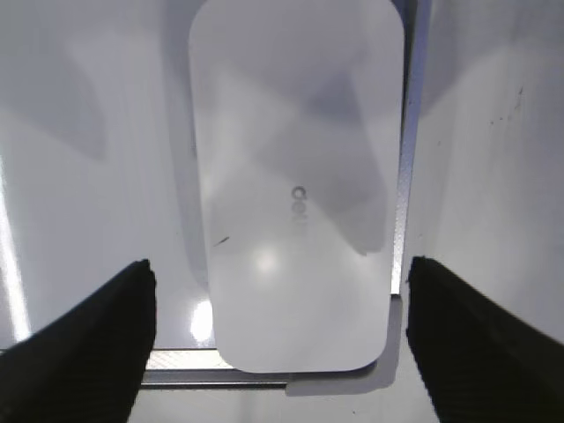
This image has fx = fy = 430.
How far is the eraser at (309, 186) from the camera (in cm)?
13.9
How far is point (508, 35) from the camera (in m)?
0.163
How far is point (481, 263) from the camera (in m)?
0.196
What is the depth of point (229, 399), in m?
0.222
